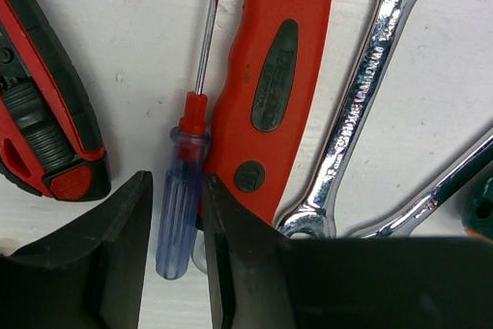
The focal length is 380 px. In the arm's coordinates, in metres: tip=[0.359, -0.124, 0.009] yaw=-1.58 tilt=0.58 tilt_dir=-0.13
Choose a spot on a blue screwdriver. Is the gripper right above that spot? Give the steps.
Blue screwdriver: at (190, 138)
Where the gripper would land: (177, 179)
Offset right in the image ≈ 0.005 m
Offset up in the image ≈ 0.017 m
Image right, in the arm's axes = (cos(yaw), sin(yaw)) = (cos(-1.58), sin(-1.58)) = (-0.009, -1.000)
Image up, in the arm's axes = (-sin(yaw), cos(yaw)) = (1.000, -0.009)
Move = offset right × image right + offset up × image up = 0.005 × (-0.009, -1.000) + 0.017 × (1.000, -0.009) = (0.017, -0.005) m
New position = tip + move = (0.359, -0.124) + (0.017, -0.005) = (0.376, -0.129) m
Length of the move = √(0.017² + (-0.005)²) = 0.018 m
Lined up (within 0.02 m)? 0.018 < 0.02, so yes
